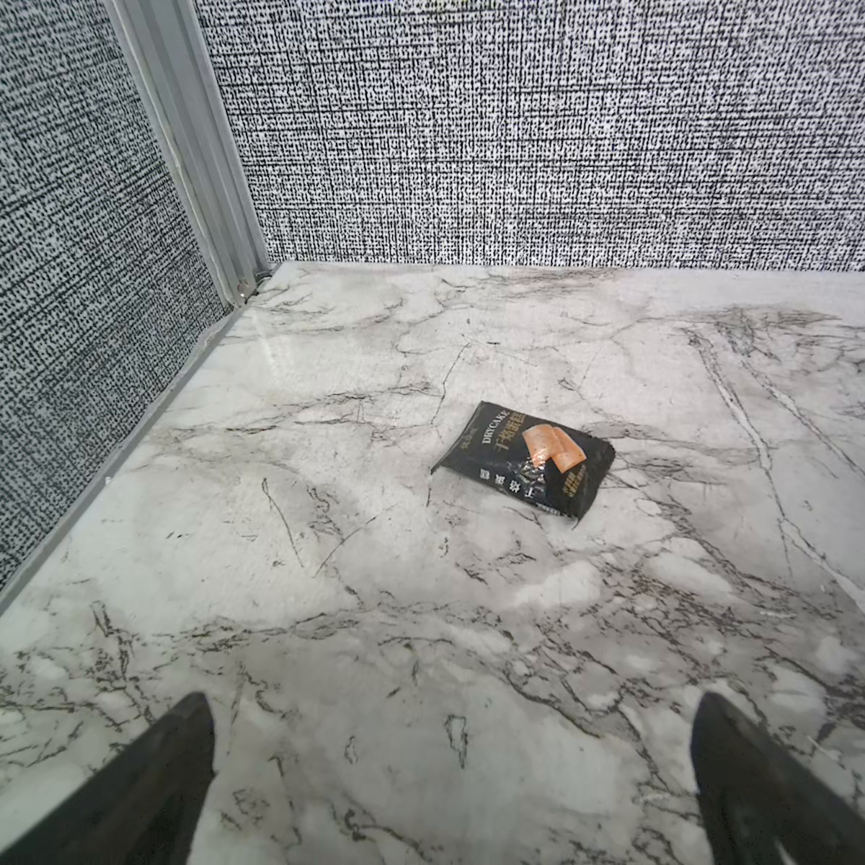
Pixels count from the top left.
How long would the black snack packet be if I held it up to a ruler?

~7.0 cm

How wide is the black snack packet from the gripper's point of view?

~3.8 cm

